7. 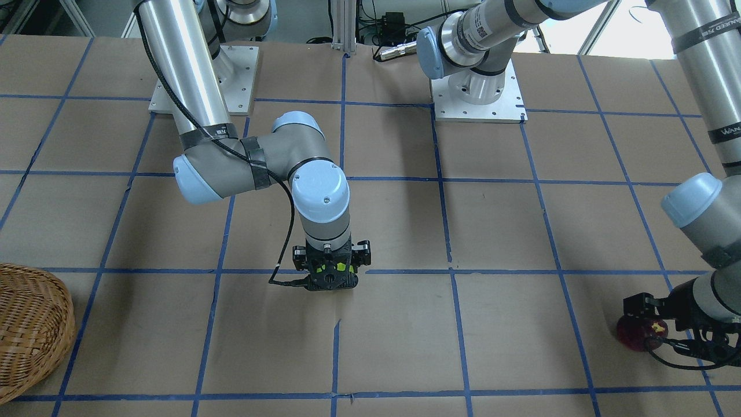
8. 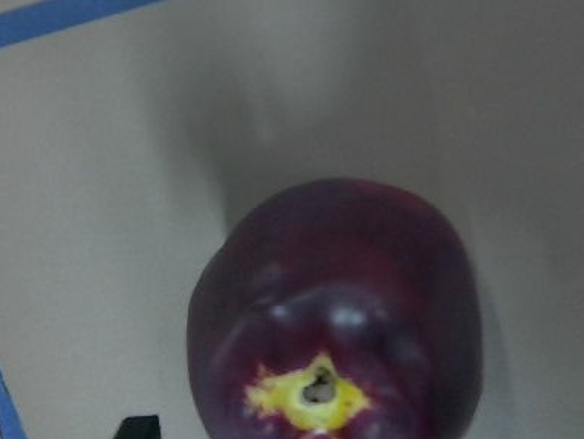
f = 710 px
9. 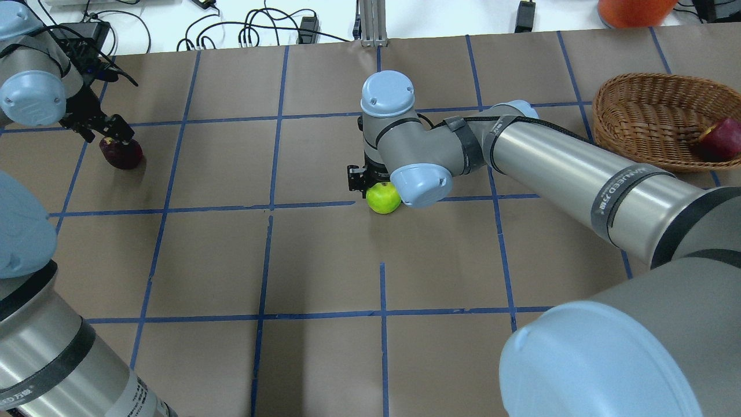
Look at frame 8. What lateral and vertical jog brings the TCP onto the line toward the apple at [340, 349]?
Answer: 0.8 centimetres left, 1.8 centimetres up
